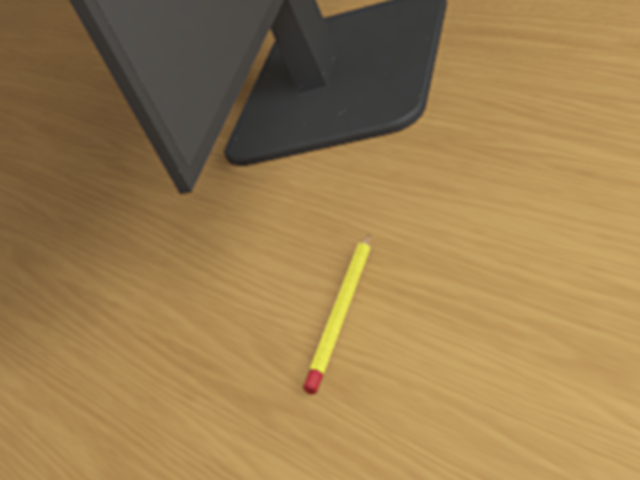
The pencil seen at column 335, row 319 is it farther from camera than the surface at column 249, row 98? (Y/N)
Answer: N.
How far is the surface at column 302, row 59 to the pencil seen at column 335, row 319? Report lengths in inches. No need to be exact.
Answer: 12
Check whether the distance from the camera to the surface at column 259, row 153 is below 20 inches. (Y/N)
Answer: N.
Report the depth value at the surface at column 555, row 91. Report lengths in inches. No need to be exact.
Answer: 28
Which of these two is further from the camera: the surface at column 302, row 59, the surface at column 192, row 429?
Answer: surface at column 302, row 59
